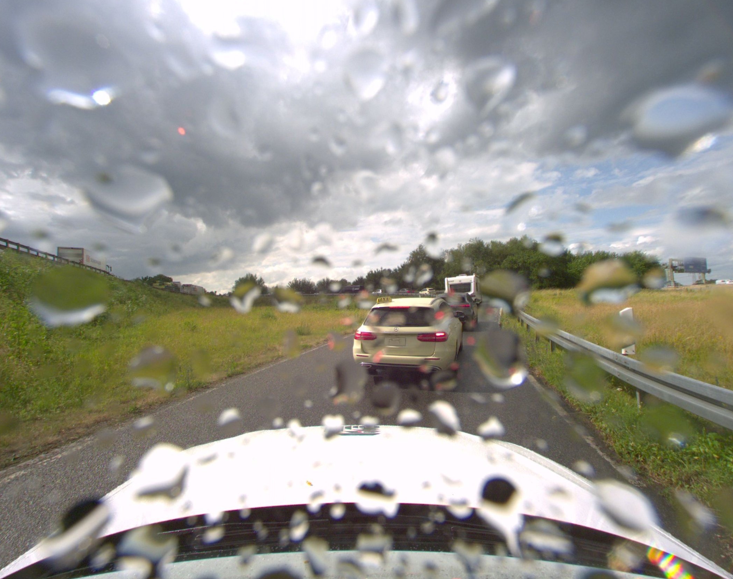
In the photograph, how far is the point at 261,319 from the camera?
2192cm

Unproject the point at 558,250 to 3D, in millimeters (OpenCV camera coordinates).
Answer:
(34346, -6847, 62975)

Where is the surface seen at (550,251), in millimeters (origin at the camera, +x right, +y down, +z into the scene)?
(32712, -6714, 62695)

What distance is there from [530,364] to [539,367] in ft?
1.83

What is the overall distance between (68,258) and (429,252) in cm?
6516

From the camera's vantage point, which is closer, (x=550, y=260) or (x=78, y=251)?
(x=78, y=251)

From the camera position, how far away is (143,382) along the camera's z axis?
6.72 m

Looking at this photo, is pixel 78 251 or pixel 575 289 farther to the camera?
pixel 575 289

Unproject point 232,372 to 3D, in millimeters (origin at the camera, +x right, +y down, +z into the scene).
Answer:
(-2771, 1696, 6783)

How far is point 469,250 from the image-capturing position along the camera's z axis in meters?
74.9

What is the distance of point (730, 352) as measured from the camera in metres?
7.89

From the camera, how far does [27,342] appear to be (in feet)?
21.5

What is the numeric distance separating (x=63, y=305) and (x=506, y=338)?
15.8 meters

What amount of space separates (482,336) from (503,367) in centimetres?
482

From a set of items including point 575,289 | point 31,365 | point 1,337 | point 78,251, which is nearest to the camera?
point 31,365

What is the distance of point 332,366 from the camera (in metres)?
7.38

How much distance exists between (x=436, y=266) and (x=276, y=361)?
73.0 metres

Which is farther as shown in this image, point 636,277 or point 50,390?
point 636,277

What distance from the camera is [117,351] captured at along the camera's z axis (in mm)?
8672

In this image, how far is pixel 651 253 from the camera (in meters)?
62.2

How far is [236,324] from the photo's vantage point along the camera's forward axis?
19.2m

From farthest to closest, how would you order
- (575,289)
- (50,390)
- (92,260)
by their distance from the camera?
1. (575,289)
2. (92,260)
3. (50,390)

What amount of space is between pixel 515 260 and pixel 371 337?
6702 cm
